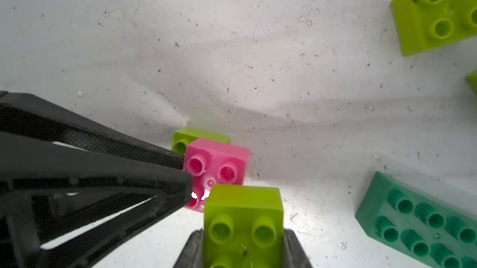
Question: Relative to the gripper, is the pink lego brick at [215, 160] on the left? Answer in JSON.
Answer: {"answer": true}

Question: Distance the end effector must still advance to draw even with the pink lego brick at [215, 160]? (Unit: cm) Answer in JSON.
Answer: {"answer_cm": 2.8}

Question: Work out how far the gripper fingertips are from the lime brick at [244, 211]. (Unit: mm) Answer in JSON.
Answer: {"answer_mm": 17}

